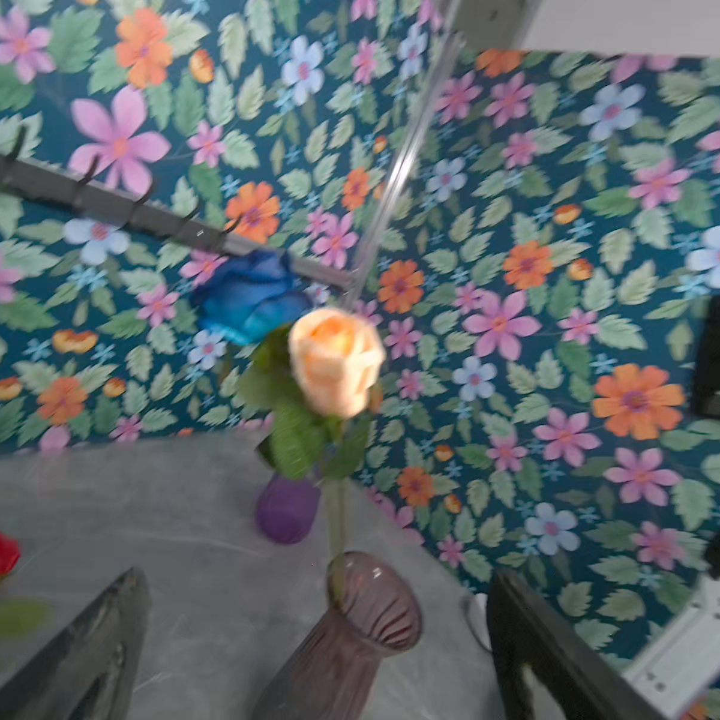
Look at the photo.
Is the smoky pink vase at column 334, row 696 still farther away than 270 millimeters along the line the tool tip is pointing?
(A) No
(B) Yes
A
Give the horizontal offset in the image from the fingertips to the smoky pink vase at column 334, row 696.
Right: 9 millimeters.
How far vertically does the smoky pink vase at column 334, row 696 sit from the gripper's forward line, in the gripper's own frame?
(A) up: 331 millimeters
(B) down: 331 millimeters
B
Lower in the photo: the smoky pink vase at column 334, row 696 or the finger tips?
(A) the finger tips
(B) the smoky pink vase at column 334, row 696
B
